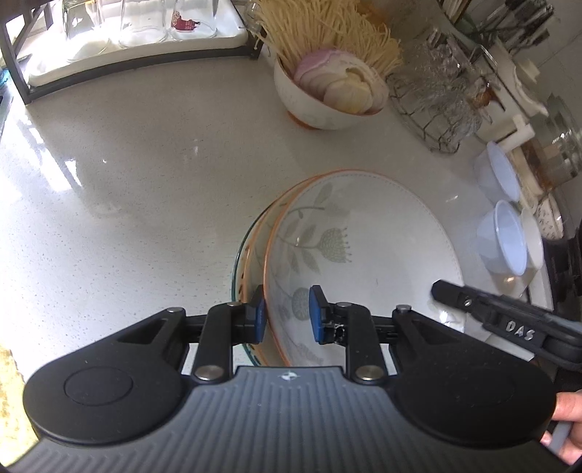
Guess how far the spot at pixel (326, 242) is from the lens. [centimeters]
approx. 20 cm
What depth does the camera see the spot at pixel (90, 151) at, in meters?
approx. 0.19 m
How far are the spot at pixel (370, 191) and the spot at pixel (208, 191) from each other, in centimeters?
approx. 13 cm
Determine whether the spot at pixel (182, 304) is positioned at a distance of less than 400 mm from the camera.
yes
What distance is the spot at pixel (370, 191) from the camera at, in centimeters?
approx. 21 cm
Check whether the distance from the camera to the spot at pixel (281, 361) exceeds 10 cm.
yes
